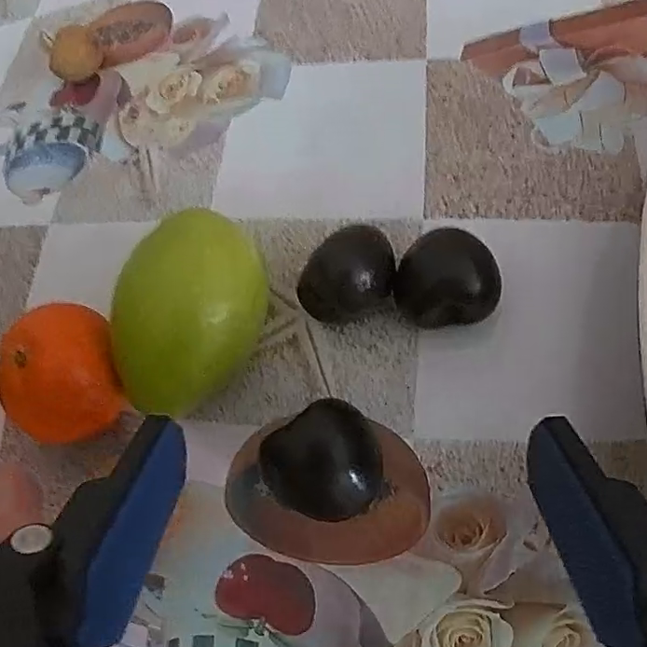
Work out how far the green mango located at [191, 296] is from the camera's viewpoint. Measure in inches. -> 5.1
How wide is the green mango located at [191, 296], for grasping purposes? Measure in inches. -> 1.9
